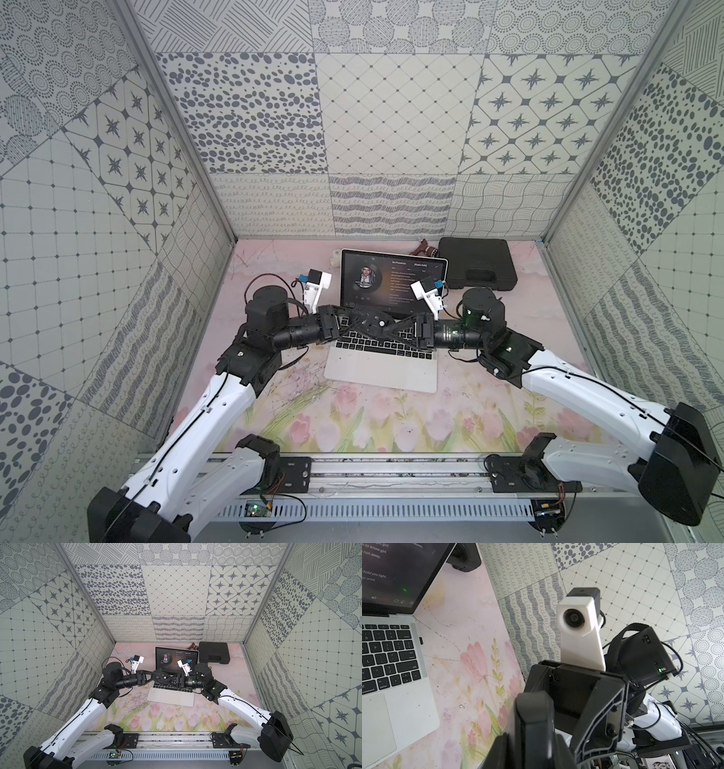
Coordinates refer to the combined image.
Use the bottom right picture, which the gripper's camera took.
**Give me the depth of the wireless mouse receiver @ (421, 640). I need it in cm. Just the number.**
36.8

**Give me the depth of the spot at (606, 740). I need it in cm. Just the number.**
18.8

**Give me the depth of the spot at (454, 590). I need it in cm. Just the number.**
51.4

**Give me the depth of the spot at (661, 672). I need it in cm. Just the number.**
24.5

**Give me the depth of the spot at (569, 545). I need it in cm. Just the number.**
70.6

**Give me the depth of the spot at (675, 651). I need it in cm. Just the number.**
67.9

